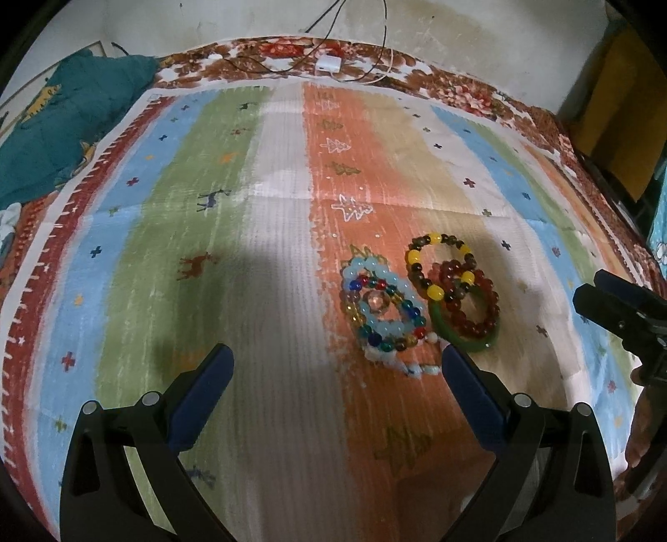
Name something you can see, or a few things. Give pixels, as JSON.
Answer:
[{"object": "green bangle", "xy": [480, 342]}]

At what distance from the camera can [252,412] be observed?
0.136 meters

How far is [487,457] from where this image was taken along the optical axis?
0.135 meters

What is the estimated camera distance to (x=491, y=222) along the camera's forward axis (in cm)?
28.6

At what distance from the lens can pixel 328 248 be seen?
0.218 meters

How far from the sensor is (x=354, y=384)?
158 millimetres

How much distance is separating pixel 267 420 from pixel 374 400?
71 millimetres

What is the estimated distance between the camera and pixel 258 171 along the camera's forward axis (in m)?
0.259

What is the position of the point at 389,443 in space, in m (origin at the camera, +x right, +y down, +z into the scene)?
(0.034, 0.109, 0.139)

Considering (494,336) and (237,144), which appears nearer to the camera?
(494,336)

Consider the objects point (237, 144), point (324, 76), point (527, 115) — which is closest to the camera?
point (237, 144)

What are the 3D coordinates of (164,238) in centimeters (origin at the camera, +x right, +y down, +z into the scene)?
(-15.7, -3.4, 19.3)

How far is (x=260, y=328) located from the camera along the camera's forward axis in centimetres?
16.9

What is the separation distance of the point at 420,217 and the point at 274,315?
183 millimetres

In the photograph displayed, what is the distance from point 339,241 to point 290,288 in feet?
0.209

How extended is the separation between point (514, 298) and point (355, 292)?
0.176 meters

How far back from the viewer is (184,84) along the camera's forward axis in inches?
16.23
